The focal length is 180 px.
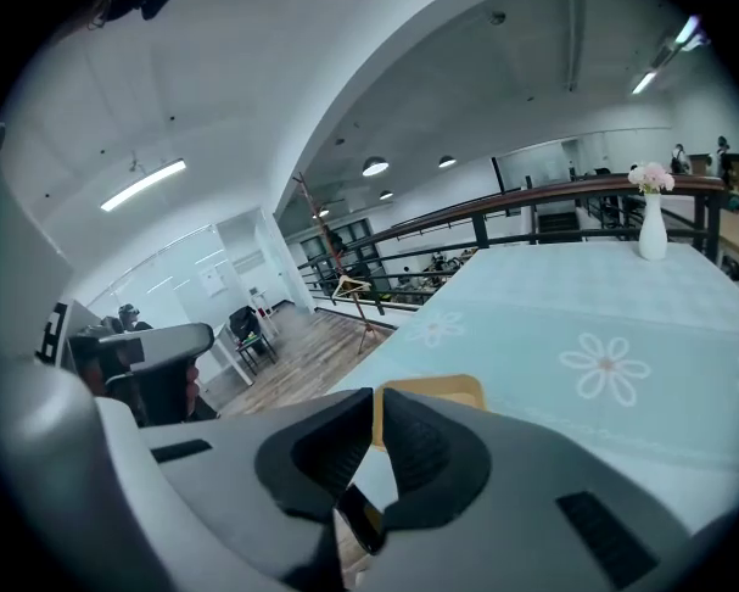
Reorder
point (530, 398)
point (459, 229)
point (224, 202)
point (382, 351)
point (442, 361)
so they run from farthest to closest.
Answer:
point (459, 229) → point (224, 202) → point (382, 351) → point (442, 361) → point (530, 398)

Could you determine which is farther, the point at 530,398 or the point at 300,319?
the point at 300,319

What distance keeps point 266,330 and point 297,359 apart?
1.42 m

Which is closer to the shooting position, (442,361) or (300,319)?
(442,361)

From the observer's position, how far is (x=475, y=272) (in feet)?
2.10

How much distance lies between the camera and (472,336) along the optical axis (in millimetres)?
360

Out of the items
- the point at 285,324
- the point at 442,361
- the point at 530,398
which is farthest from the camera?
the point at 285,324

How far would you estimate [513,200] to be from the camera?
693mm

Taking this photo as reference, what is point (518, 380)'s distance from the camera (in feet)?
0.74

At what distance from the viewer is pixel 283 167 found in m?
2.12

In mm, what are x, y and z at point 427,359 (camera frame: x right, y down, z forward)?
(120, 133, 359)

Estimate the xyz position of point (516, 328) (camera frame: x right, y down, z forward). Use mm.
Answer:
(309, 68, 320)

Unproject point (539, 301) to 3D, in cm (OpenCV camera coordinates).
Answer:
(41.2, 1.3, 34.7)

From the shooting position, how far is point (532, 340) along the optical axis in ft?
0.90

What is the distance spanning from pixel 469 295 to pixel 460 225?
708.4 cm

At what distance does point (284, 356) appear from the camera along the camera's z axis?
7.809 feet

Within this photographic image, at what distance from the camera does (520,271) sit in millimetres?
507

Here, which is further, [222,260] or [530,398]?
[222,260]

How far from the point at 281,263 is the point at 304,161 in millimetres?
2164

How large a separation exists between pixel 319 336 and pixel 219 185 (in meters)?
3.22

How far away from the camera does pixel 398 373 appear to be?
1.176ft

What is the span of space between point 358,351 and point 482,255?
4.730 feet

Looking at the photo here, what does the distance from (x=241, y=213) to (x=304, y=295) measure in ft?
6.42
